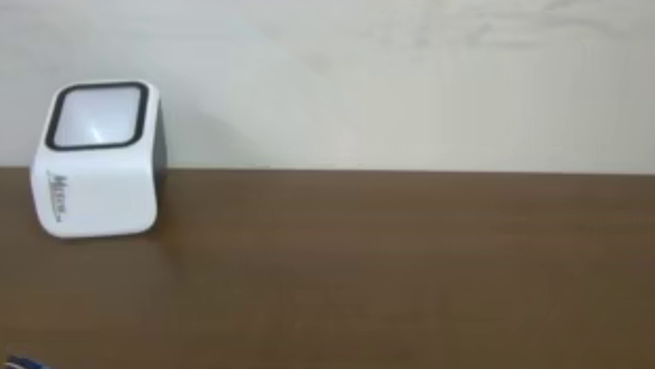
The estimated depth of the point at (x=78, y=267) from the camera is 49.3 cm.
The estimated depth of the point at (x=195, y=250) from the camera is 50.9 cm.
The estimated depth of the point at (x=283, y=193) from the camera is 59.4 cm.
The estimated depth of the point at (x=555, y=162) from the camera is 60.8 cm.
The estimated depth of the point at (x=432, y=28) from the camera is 57.3 cm.
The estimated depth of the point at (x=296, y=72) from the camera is 60.3 cm.
